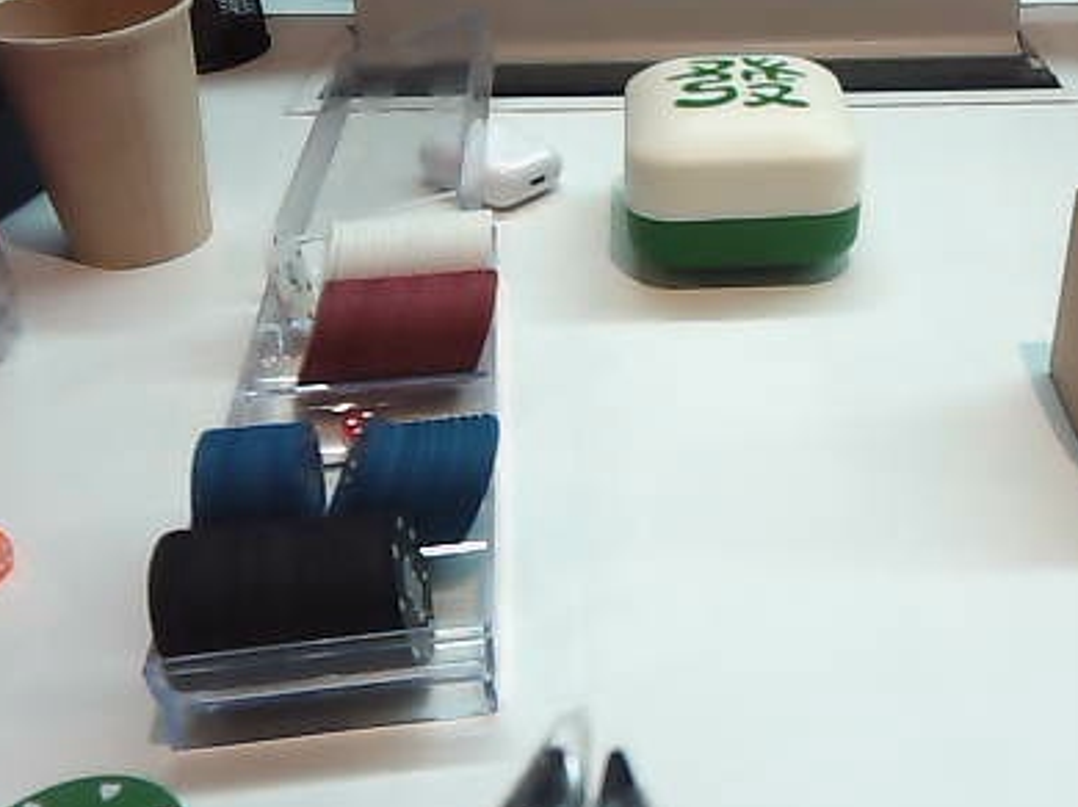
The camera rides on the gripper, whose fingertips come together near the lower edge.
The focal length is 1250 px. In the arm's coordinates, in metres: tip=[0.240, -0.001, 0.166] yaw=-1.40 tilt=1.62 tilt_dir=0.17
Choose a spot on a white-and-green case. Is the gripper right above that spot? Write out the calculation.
White-and-green case: at (744, 167)
Where the gripper would land: below the picture
Offset right in the picture ~ 0.018 m
Offset up in the picture ~ 0.342 m
Picture right, in the arm's axes = (cos(yaw), sin(yaw)) = (cos(-1.40), sin(-1.40)) = (0.170, -0.985)
Picture up, in the arm's axes = (-sin(yaw), cos(yaw)) = (0.985, 0.170)
Move = offset right * picture right + offset up * picture up = 0.018 * (0.170, -0.985) + 0.342 * (0.985, 0.170) = (0.340, 0.040) m
New position = tip + move = (0.240, -0.001) + (0.340, 0.040) = (0.580, 0.039) m
Distance to move = sqrt(0.340**2 + 0.040**2) = 0.342 m
Lined up (within 0.02 m)? 0.342 >= 0.02, so no
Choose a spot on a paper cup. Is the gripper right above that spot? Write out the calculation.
Paper cup: at (95, 120)
Where the gripper would land: below the picture
Offset right in the picture ~ -0.209 m
Offset up in the picture ~ 0.356 m
Picture right, in the arm's axes = (cos(yaw), sin(yaw)) = (cos(-1.40), sin(-1.40)) = (0.170, -0.985)
Picture up, in the arm's axes = (-sin(yaw), cos(yaw)) = (0.985, 0.170)
Move = offset right * picture right + offset up * picture up = -0.209 * (0.170, -0.985) + 0.356 * (0.985, 0.170) = (0.315, 0.266) m
New position = tip + move = (0.240, -0.001) + (0.315, 0.266) = (0.555, 0.265) m
Distance to move = sqrt(0.315**2 + 0.266**2) = 0.412 m
Lined up (within 0.02 m)? 0.412 >= 0.02, so no
